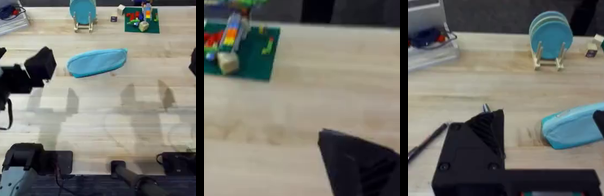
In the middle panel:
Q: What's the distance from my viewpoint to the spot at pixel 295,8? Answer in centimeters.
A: 233.6
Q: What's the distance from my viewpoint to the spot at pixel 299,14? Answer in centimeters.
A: 227.7
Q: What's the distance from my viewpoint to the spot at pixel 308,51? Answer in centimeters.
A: 63.0
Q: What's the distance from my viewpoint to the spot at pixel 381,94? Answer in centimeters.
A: 56.9
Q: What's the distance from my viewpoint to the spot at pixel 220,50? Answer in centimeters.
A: 51.1
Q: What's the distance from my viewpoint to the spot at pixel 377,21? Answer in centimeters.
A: 227.5
